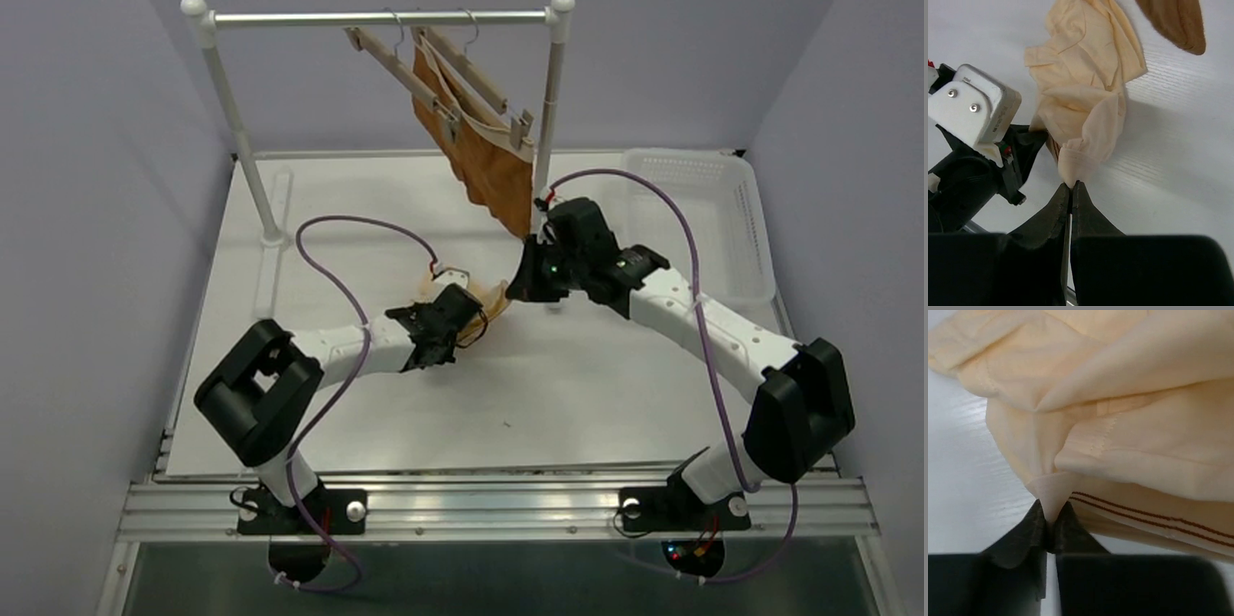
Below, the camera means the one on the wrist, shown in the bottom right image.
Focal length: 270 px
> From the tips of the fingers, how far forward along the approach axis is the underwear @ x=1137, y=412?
1.8 centimeters.
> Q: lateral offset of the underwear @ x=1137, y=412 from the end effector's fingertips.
Right by 3.9 centimeters.
